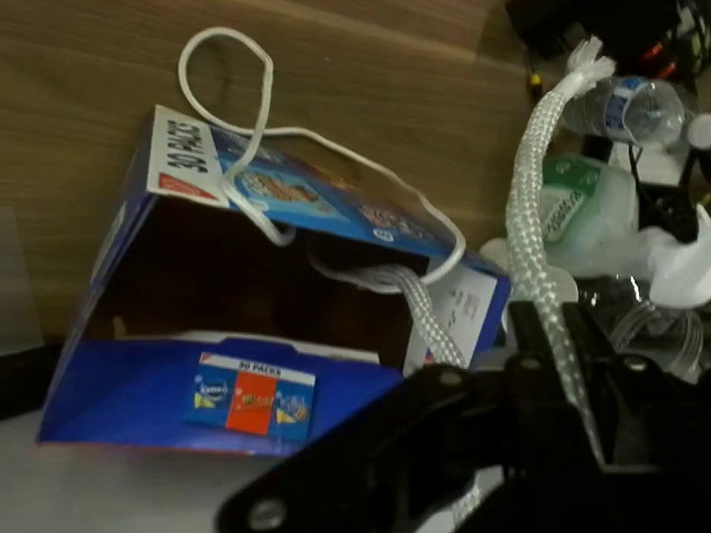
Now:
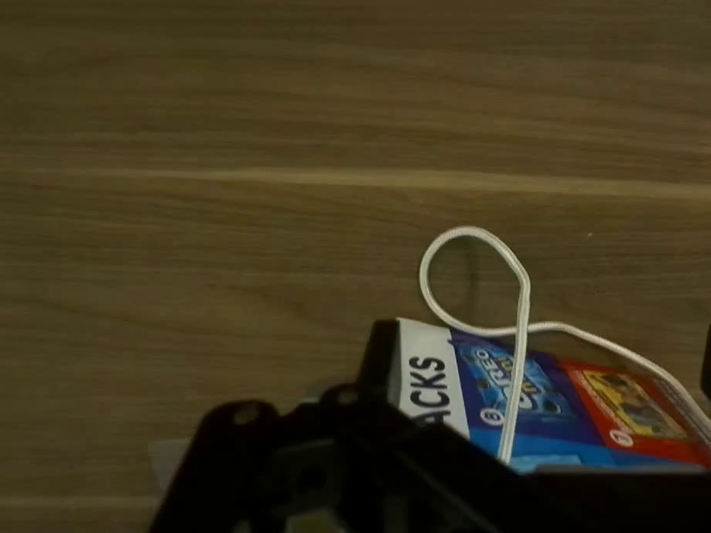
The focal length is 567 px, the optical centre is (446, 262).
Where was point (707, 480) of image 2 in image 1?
on the gripper
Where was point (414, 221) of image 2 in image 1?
[177, 18]
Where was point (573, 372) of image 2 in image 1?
[310, 167]
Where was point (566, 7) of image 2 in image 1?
out of view
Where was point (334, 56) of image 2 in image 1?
out of view
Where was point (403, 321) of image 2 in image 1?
[163, 109]
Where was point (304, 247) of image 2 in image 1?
[66, 22]
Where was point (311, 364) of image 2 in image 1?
[67, 145]
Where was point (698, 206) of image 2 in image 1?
[407, 50]
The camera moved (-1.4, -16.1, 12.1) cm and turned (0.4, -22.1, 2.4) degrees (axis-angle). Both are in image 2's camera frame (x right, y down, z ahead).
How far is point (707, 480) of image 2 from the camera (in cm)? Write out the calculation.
In image 1: it moves with the camera, so can't triangulate
Depth by eye: about 9.4 cm
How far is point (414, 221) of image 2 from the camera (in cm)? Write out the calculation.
In image 1: (177, 18)
Lens distortion: small
Without the rotation = (177, 18) rotated by (-0.4, 22.1, -2.4) degrees = (405, 52)
Disparity in y = 52 - 221 = -169 px
Pixels from centre = 52 - 262 = -210 px
Depth = (focal length * move down - pixels from centre * move ahead) / disparity = (567 * (-16.1) - (-210) * 12.1) / (-169) = (-9128.7 - (-2541)) / (-169) = -6587.7 / (-169) = 39.0 cm
